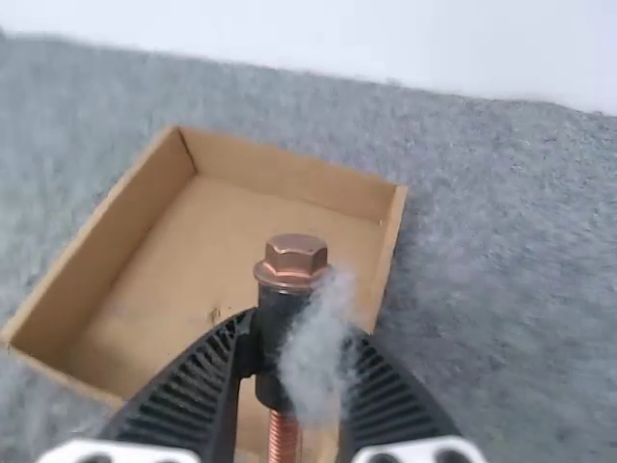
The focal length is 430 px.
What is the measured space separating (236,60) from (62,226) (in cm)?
18.9

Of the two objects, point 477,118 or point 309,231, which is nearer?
point 309,231

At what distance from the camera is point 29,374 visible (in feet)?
0.737

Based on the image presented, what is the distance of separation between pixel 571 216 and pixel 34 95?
0.398m

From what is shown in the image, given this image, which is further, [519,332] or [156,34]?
[156,34]

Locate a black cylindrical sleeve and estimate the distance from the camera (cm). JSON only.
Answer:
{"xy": [273, 333], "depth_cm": 11.4}

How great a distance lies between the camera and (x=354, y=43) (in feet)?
1.078

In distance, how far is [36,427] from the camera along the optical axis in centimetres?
21.3

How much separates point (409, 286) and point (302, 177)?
0.094 m

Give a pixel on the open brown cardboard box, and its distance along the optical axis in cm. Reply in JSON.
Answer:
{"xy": [135, 289], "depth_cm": 24.9}

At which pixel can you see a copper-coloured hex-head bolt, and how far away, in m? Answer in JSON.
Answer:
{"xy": [292, 262], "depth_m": 0.112}

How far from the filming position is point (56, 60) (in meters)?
0.360

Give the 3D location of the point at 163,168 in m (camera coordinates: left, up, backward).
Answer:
(0.096, 0.040, -0.270)

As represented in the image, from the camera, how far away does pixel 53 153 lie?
30.4 cm

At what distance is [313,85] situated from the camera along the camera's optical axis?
1.137 feet

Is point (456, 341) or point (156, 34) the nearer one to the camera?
point (456, 341)

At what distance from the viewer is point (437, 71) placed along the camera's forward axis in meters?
0.337

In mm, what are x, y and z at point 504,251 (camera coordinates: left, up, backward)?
(-115, -12, -268)

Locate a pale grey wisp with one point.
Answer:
(313,357)

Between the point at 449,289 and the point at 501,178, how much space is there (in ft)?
0.316

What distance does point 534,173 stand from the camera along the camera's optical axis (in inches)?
11.85
